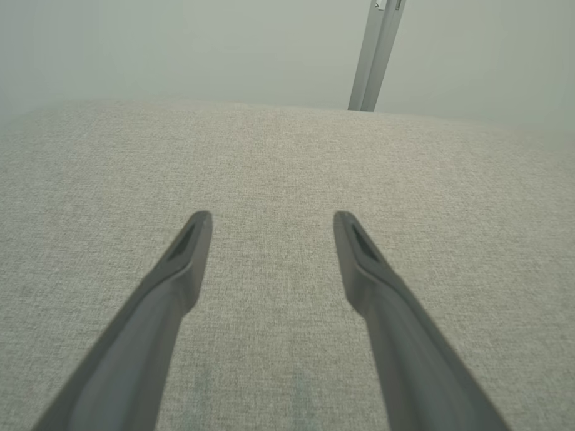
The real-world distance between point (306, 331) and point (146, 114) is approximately 13.0 inches.
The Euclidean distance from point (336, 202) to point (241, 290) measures 4.4 inches.
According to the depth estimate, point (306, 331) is 7.0 inches from the camera.
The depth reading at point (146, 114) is 14.4 inches.
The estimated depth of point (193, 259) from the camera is 3.3 inches.
